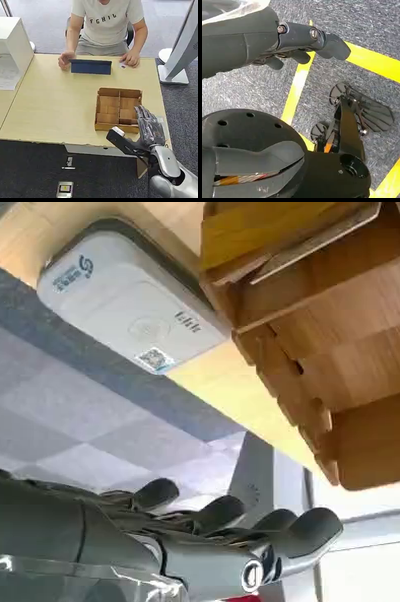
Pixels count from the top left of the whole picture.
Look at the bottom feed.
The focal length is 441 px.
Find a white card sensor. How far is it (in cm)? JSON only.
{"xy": [133, 302], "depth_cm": 29.4}
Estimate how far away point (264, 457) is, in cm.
148.5
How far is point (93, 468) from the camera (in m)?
2.647
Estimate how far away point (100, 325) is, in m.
0.314
